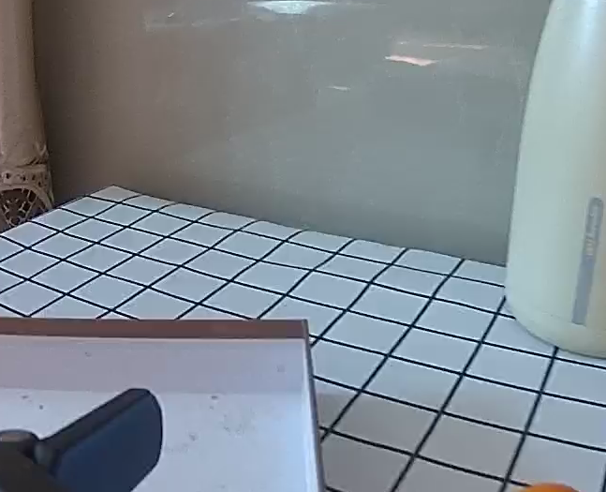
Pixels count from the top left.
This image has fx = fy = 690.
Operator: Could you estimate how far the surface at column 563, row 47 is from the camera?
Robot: 14.8 inches.
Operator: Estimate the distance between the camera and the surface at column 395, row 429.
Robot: 14.2 inches.
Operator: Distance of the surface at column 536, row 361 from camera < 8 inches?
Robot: No.
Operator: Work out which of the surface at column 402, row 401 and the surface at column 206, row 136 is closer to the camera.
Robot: The surface at column 402, row 401.
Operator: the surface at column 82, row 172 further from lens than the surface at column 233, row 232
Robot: Yes.
